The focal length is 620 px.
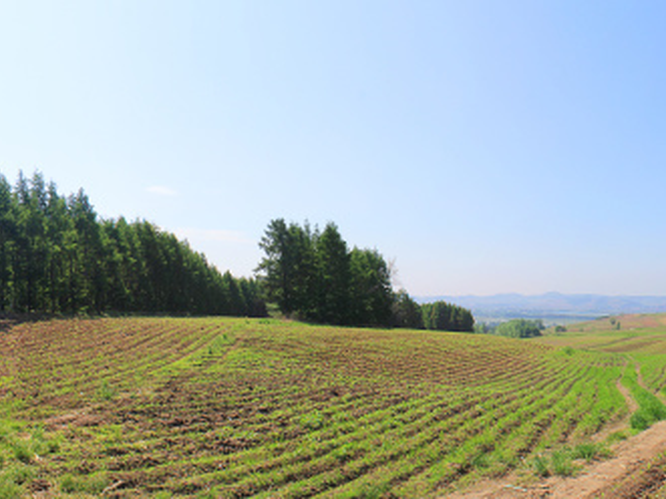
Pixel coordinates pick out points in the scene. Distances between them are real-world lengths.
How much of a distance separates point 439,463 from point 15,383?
12.9m

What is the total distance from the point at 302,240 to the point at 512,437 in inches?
2229

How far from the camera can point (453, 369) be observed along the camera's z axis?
28392mm

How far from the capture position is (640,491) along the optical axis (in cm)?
977

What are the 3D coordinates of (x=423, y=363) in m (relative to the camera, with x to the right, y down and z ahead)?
(4.84, 5.42, 29.48)

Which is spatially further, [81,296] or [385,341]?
[81,296]

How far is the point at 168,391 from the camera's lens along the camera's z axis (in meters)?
19.0

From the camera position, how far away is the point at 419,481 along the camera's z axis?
36.3 ft

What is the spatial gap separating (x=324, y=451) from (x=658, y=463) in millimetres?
6806

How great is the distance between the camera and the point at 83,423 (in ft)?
49.3

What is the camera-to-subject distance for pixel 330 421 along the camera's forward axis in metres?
15.6

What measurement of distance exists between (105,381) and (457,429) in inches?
422

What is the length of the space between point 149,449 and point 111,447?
2.01ft

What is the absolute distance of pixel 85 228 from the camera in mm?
68833

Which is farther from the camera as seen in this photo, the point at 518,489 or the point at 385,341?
the point at 385,341

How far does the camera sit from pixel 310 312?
64758mm

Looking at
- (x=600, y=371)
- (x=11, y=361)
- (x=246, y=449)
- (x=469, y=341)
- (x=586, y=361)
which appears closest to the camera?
(x=246, y=449)

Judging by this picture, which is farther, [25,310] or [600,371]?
[25,310]

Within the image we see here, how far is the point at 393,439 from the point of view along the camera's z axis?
45.7 ft

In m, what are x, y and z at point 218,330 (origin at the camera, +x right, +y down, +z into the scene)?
(-5.19, 4.42, 37.00)

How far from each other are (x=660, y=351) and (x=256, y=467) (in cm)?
4401

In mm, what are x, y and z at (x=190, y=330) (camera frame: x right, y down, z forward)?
(-6614, 4396, 37218)

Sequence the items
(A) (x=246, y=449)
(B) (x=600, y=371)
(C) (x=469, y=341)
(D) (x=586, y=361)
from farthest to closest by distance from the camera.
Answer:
(C) (x=469, y=341), (D) (x=586, y=361), (B) (x=600, y=371), (A) (x=246, y=449)
